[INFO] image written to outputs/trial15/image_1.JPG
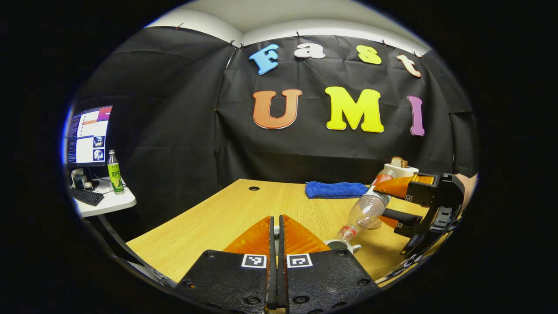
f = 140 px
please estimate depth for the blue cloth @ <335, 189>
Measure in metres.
Around 0.575 m.
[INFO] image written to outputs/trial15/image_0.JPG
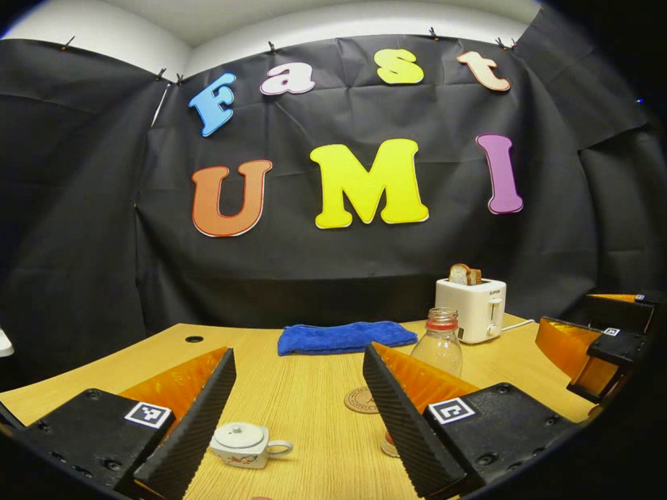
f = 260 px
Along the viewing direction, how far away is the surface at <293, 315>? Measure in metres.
Around 0.734 m.
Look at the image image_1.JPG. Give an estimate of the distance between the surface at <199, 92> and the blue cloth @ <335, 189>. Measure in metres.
Around 1.004 m.
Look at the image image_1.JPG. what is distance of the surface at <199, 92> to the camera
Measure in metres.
Around 0.692 m.
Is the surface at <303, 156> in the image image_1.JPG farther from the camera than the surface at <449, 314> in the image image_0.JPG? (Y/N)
Y.
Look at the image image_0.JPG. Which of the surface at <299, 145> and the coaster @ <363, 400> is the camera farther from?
The surface at <299, 145>.
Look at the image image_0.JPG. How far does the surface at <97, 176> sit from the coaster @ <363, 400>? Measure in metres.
Around 1.094 m.
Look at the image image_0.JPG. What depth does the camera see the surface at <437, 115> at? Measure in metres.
Around 0.711 m.
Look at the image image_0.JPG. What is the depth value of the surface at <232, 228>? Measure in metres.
Around 0.770 m.
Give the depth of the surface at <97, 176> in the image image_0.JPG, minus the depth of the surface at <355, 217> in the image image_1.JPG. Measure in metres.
0.416 m.
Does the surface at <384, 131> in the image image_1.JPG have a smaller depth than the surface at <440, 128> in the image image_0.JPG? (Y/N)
Y.
